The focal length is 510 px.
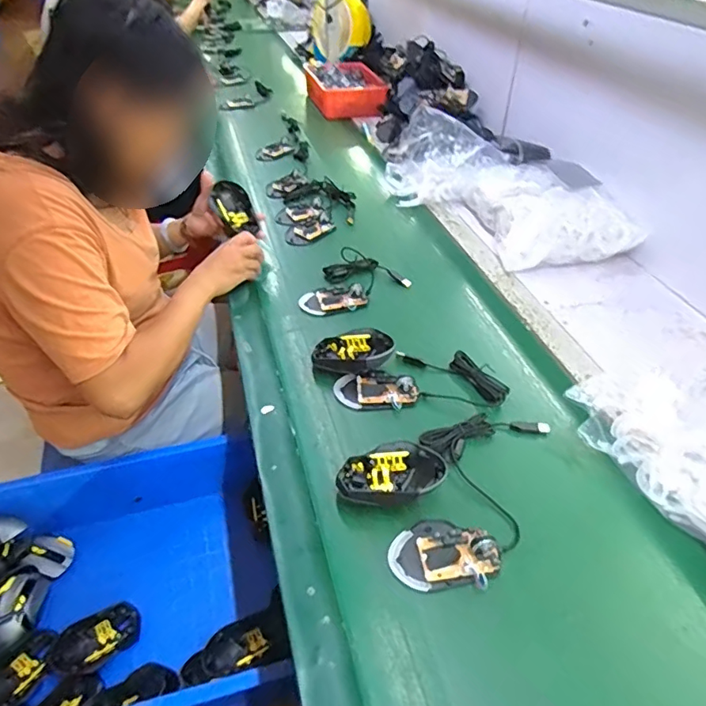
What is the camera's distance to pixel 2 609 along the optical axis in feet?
2.481

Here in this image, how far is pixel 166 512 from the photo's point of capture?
0.924 m

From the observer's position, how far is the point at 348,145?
1.388 metres

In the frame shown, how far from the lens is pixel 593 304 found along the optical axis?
2.816 ft

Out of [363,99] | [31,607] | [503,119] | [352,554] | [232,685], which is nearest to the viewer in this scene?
[352,554]

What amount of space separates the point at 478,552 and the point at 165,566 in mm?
575

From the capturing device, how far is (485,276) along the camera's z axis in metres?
0.912

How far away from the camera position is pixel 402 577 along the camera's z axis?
516 mm

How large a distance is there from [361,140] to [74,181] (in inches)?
34.35

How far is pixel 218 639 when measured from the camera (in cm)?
71.0

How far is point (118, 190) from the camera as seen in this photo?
2.453 feet

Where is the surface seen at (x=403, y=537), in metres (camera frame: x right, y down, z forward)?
(0.053, 0.195, 0.542)

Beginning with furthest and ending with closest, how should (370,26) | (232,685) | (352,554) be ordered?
(370,26) → (232,685) → (352,554)

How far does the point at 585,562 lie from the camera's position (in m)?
0.530

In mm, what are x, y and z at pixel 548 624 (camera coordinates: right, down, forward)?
(187, 259, 491)

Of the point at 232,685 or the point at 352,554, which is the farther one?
the point at 232,685

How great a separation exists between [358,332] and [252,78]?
4.262 ft

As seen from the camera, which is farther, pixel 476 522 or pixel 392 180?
pixel 392 180

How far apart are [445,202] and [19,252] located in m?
0.792

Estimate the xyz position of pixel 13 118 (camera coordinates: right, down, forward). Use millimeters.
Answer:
(-441, -305, 669)

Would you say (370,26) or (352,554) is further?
(370,26)

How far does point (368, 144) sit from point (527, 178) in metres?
0.513

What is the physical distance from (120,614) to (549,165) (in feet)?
3.587
